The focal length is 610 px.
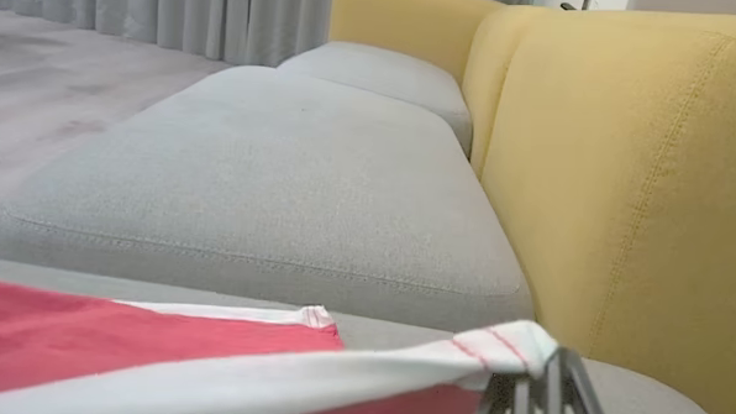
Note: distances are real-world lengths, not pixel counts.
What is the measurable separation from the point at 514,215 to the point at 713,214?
506mm

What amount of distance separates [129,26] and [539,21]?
2.807 m

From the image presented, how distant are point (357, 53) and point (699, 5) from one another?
1.387 meters

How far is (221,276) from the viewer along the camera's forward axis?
2.137 ft

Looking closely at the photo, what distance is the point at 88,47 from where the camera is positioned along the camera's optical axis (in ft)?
10.708

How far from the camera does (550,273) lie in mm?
720

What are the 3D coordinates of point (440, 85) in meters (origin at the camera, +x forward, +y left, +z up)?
(2.210, -0.253, 0.413)

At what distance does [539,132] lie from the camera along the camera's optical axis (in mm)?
992

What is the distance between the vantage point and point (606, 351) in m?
0.592

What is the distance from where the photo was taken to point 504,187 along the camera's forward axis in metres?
1.208

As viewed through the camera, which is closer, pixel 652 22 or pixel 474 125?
pixel 652 22

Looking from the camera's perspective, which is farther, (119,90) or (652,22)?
(119,90)

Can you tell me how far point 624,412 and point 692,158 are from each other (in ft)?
0.839

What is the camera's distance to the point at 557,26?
3.881ft

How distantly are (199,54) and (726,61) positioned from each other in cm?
347.1

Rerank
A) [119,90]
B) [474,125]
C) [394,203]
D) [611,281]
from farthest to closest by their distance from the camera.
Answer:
[119,90], [474,125], [394,203], [611,281]

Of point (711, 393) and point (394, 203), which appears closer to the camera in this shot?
point (711, 393)

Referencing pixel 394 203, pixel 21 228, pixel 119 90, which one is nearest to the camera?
pixel 21 228

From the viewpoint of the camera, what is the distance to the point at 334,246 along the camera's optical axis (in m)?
0.678

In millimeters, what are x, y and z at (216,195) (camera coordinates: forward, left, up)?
(718, 153, 8)

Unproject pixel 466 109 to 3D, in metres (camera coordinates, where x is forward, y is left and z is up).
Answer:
(1.955, -0.303, 0.302)

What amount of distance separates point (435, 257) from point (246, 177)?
23.8cm

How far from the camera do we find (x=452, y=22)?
8.979 ft
